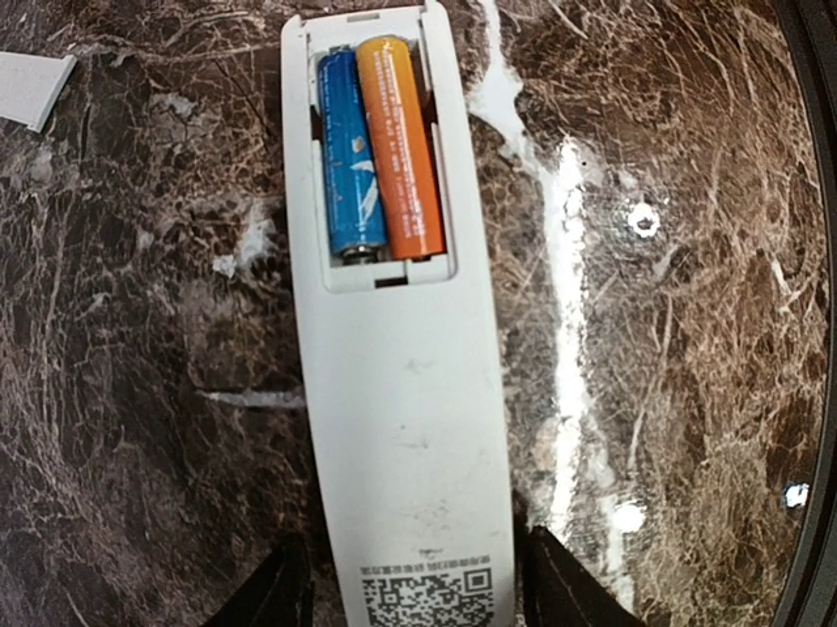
For the orange battery at (x=385, y=65), the width is 1 centimetre.
